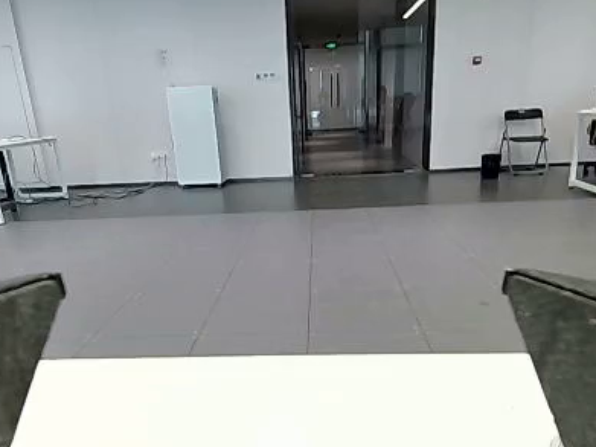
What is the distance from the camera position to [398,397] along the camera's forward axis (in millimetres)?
376

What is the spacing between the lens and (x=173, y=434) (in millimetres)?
349

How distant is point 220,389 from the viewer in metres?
0.406

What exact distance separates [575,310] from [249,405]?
349 mm

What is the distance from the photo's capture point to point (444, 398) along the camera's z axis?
14.56 inches

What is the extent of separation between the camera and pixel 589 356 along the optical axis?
2.70 inches

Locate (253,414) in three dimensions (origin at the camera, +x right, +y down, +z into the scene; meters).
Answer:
(-0.037, 0.157, 0.367)

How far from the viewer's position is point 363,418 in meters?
0.351

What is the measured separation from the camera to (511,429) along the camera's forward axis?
0.327 metres

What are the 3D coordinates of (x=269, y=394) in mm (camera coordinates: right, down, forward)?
(-26, 150, 393)

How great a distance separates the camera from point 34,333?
0.086 m

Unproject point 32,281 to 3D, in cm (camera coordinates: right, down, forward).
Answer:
(-4.9, 1.1, 8.7)

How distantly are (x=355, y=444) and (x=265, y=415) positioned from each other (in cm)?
8.0

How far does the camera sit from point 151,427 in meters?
0.357
